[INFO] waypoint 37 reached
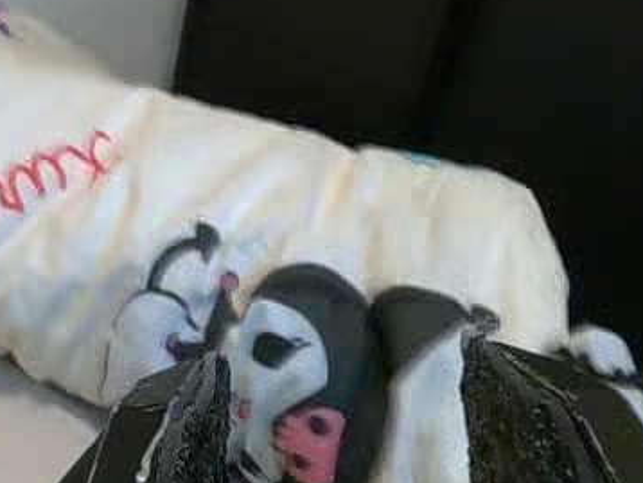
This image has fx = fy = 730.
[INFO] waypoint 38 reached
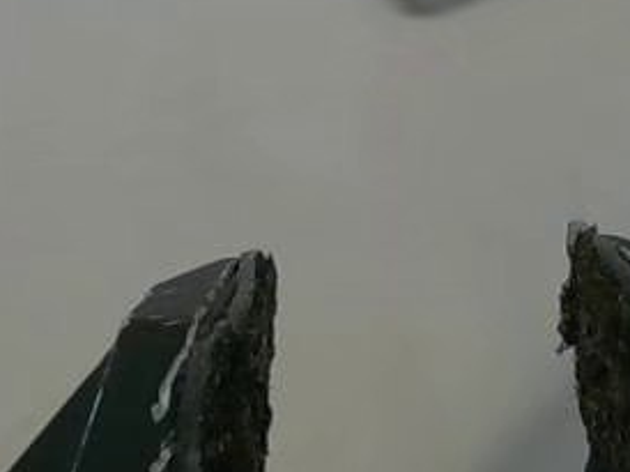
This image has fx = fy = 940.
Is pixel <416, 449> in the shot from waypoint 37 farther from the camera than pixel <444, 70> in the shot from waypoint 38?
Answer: Yes.
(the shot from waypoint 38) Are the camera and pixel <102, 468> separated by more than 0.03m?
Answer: Yes.
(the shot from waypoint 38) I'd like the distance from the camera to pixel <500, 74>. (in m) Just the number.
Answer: 0.233
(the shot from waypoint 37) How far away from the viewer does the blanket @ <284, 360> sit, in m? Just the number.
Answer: 0.371
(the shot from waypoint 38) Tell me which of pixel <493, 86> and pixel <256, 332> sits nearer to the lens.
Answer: pixel <256, 332>
